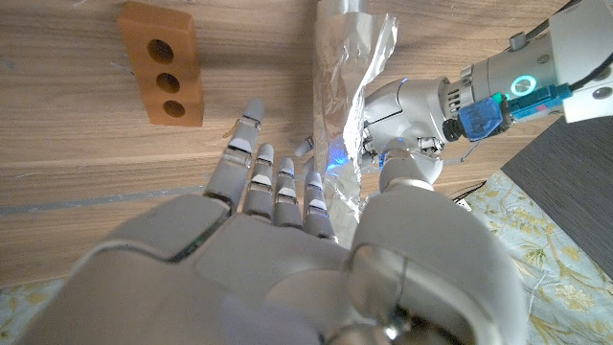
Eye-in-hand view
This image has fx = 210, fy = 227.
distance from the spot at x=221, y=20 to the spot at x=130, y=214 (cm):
36.3
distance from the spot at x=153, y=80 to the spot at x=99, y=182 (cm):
22.5
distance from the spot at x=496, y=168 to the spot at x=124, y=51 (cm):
88.0
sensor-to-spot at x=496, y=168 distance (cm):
65.0
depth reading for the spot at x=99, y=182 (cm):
32.6
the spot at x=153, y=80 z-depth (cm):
21.1
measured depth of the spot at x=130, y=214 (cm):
39.3
